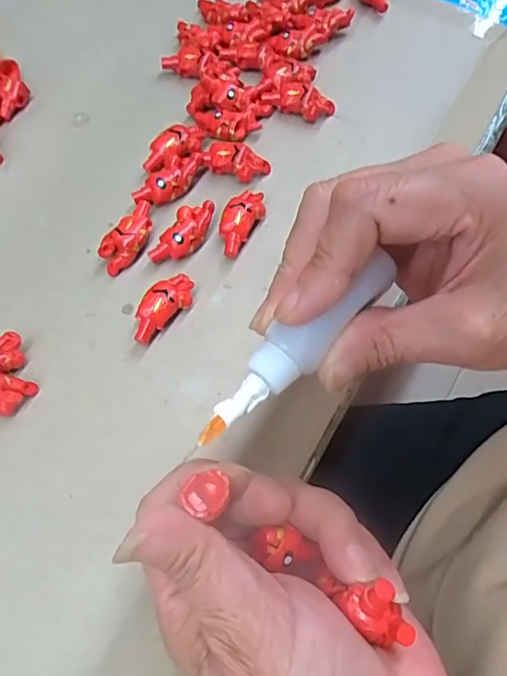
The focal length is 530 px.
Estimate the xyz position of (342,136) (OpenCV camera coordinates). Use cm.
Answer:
(5.2, -11.9, 31.5)

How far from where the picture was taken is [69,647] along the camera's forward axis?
212 millimetres

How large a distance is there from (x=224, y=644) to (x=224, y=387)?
11.8 centimetres

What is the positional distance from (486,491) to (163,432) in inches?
7.31

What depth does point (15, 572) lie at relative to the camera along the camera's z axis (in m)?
0.22

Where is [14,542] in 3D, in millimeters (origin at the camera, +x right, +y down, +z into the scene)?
(-102, 88, 229)

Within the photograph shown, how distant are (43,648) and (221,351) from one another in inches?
5.71

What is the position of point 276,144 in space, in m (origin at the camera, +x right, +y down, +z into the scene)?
(0.014, -0.113, 0.312)

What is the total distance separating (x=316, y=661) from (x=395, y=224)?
0.428ft

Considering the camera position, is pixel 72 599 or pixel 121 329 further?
pixel 121 329

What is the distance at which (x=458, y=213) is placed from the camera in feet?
0.53

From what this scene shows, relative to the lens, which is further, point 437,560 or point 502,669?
point 437,560

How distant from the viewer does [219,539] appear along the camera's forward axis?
0.17 m

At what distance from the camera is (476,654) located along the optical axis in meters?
0.23

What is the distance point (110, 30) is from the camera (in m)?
0.41

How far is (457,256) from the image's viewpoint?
0.17m

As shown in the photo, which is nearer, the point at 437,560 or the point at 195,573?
the point at 195,573

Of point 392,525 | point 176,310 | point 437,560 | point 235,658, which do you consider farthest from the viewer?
point 392,525

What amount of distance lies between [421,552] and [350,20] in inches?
13.03

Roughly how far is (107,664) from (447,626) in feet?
0.51

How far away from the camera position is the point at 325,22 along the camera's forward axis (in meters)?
0.34

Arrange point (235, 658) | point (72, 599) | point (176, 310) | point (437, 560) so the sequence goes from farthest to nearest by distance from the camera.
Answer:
point (437, 560), point (176, 310), point (72, 599), point (235, 658)

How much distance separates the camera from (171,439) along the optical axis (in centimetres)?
24.5
